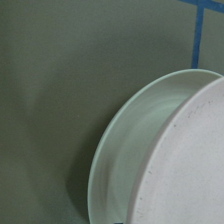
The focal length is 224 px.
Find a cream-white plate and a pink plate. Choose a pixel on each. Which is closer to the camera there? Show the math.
Cream-white plate: pixel (125, 159), depth: about 21.9 cm
Pink plate: pixel (207, 164), depth: about 19.3 cm
Depths: 19.3 < 21.9
Closer: pink plate
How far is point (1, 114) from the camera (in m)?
0.178
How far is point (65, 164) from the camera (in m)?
0.206
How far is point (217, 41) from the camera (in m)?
0.260
